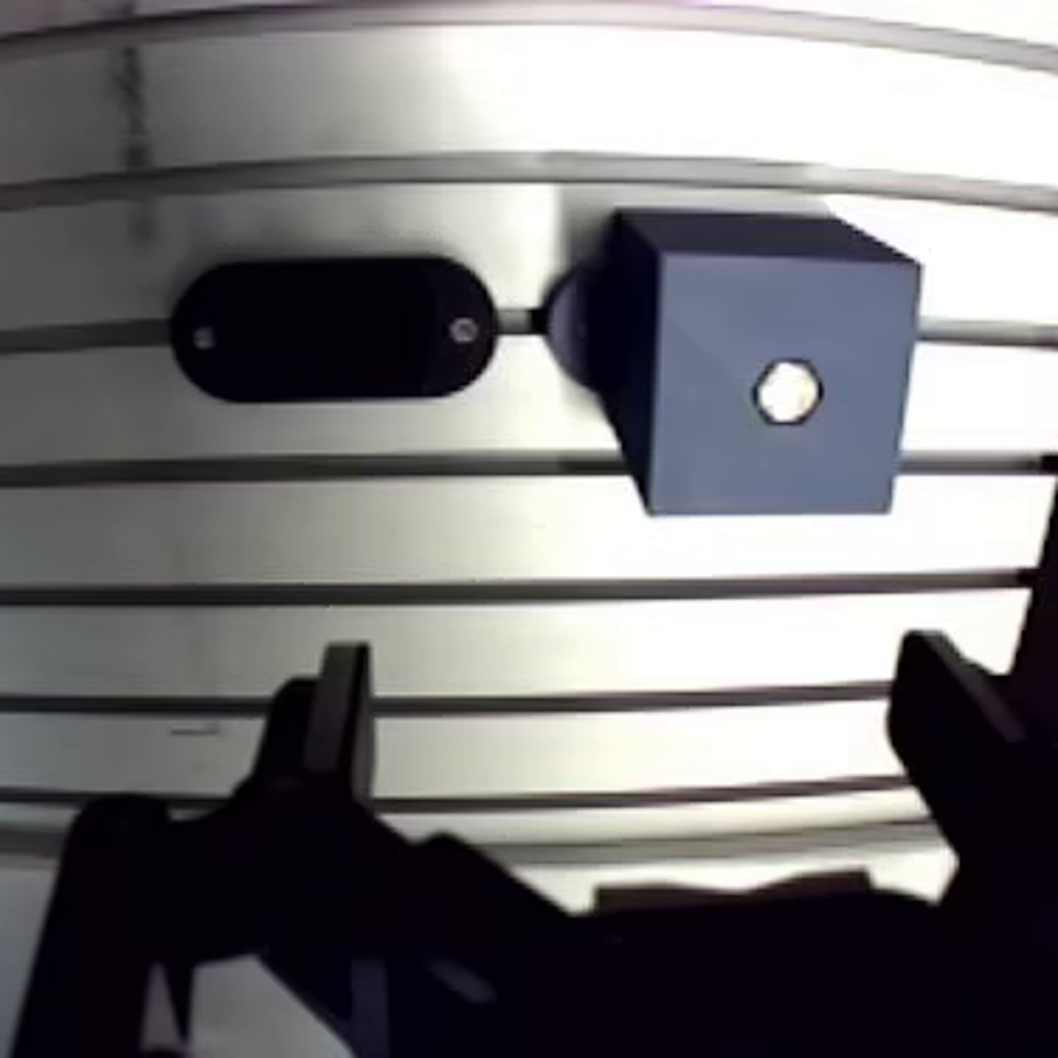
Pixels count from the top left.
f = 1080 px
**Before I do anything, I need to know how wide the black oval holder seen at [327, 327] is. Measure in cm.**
4.5 centimetres.

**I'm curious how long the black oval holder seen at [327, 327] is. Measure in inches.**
4.1 inches.

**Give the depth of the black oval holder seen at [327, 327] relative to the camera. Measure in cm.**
33.2 centimetres.

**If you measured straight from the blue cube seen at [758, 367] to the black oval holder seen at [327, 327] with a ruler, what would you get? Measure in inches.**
5.3 inches.

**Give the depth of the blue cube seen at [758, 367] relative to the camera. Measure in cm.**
27.6 centimetres.

